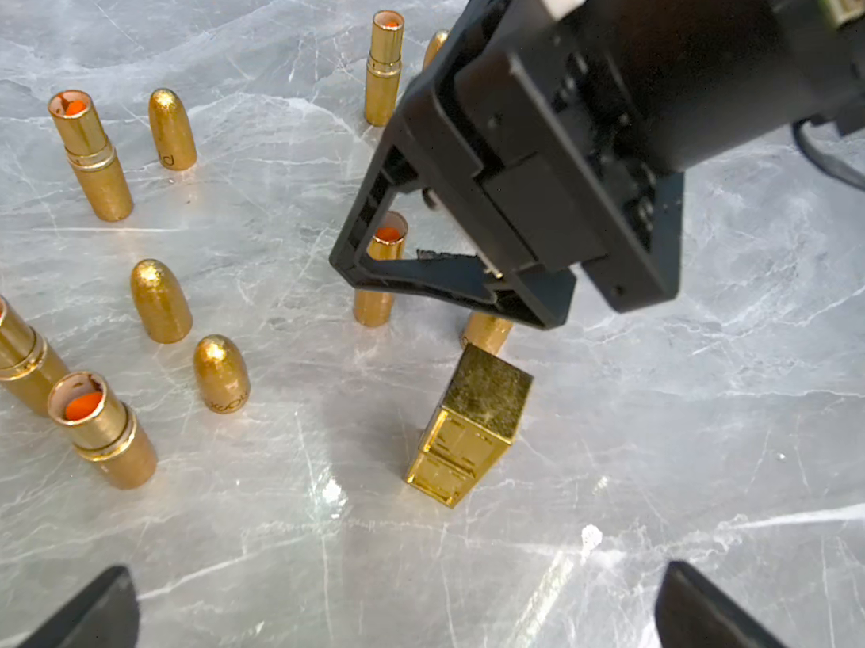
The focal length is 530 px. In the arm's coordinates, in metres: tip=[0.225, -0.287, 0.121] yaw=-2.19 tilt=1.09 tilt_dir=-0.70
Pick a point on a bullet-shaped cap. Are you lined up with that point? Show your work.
Bullet-shaped cap: pixel (161, 304)
Where the gripper would land if it went straight down: (354, 641)
Offset right in the picture ~ -0.084 m
Offset up in the picture ~ 0.104 m
Picture right, in the arm's axes = (cos(yaw), sin(yaw)) = (cos(-2.19), sin(-2.19)) = (-0.580, -0.814)
Picture up, in the arm's axes = (-sin(yaw), cos(yaw)) = (0.814, -0.580)
Move = offset right * picture right + offset up * picture up = -0.084 * (-0.580, -0.814) + 0.104 * (0.814, -0.580) = (0.133, 0.008) m
Target = tip + move = (0.225, -0.287) + (0.133, 0.008) = (0.358, -0.279) m
Distance to move = sqrt(0.133**2 + 0.008**2) = 0.133 m
Lined up (within 0.02 m)? 0.133 >= 0.02, so no
